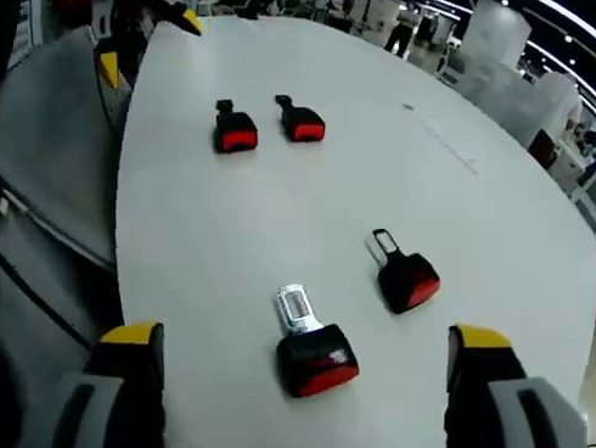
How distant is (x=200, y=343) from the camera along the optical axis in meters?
0.174

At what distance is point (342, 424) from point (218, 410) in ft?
0.304

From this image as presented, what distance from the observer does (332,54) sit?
774 mm

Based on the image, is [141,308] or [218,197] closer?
[141,308]

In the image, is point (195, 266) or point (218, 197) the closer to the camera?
point (195, 266)

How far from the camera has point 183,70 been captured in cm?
50.3

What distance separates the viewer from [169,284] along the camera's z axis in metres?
0.198

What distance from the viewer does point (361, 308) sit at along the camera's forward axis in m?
0.216

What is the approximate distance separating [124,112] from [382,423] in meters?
0.603

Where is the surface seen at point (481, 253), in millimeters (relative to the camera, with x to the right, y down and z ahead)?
(249, 43, 284)

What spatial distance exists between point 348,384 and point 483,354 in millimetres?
129

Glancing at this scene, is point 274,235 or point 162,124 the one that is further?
point 162,124

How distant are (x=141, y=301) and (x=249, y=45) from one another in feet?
2.800

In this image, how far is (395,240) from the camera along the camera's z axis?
272 mm

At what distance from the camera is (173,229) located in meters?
0.233

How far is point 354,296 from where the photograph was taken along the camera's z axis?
0.222m

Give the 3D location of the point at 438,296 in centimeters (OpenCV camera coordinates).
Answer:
(14.8, 7.7, 23.5)

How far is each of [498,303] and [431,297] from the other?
0.115 m

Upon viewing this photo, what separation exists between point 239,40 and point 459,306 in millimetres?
1000

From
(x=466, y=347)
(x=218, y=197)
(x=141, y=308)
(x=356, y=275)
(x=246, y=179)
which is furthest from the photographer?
(x=246, y=179)

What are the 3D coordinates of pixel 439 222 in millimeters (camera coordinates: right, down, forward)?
(188, -1, 305)

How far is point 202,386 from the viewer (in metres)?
0.153

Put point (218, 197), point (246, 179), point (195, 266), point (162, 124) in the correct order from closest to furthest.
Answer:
1. point (195, 266)
2. point (218, 197)
3. point (246, 179)
4. point (162, 124)
